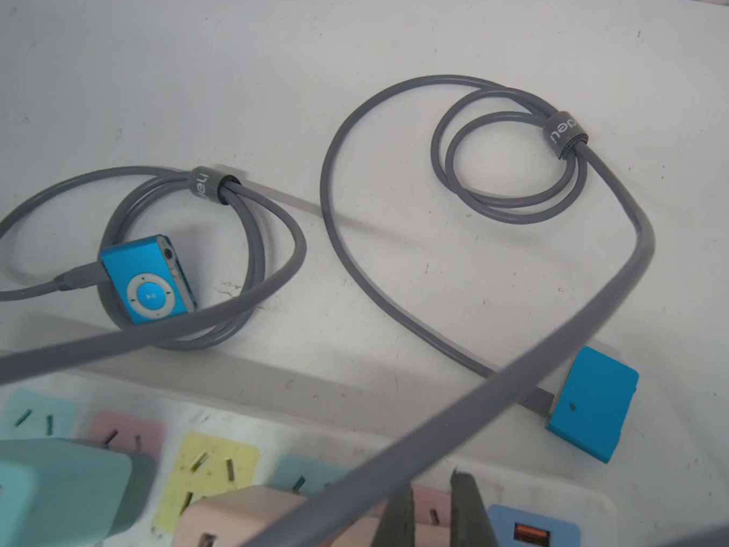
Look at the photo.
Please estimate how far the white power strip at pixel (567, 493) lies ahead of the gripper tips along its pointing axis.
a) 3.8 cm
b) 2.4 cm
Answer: a
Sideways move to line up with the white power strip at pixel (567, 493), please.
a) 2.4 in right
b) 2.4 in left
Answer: a
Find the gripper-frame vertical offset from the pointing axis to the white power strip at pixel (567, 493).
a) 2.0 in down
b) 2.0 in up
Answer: a
